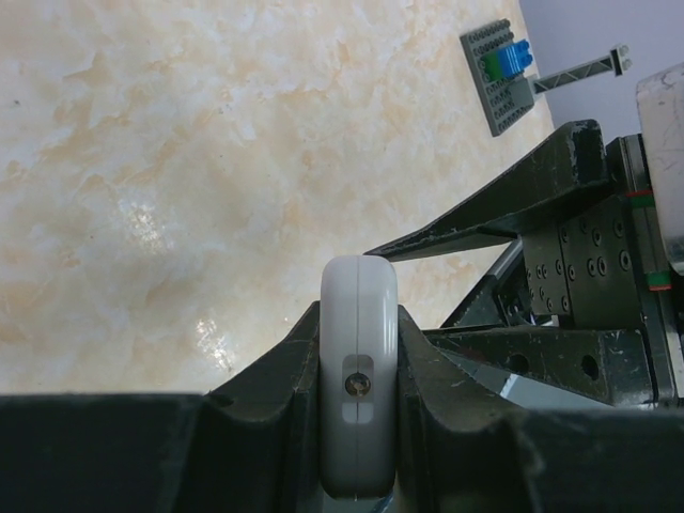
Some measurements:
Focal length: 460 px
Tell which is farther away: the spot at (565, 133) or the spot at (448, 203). spot at (448, 203)
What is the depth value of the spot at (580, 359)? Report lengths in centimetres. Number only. 14.0
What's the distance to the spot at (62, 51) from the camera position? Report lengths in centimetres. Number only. 25.4
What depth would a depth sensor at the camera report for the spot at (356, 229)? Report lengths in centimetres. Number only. 39.8
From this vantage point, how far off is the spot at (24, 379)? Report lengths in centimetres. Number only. 23.0
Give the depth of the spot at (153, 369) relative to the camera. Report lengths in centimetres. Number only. 27.3
